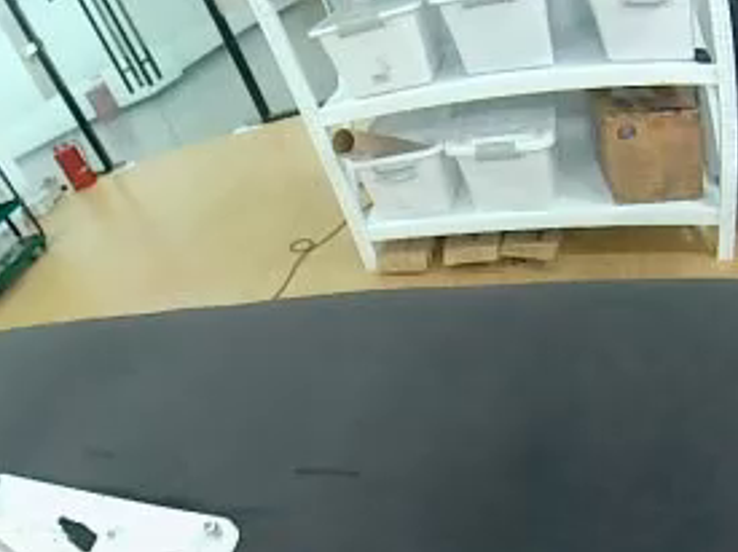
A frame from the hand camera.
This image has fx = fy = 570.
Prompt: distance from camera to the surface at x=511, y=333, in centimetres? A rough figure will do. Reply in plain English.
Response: The surface at x=511, y=333 appears at a camera distance of 39 cm.

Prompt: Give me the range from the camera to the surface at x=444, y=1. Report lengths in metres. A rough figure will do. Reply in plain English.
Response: Seen from the camera, the surface at x=444, y=1 lies at a depth of 1.24 m.

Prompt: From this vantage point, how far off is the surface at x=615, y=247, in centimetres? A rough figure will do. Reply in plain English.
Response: Measured from the camera, the surface at x=615, y=247 is 148 cm away.

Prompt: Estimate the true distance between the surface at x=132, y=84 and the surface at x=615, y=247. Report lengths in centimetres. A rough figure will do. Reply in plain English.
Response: Measured in 3D, the distance from the surface at x=132, y=84 to the surface at x=615, y=247 is 305 cm.

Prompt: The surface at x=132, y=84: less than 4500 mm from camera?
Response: Yes.

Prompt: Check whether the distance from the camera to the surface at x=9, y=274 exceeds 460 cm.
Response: No.

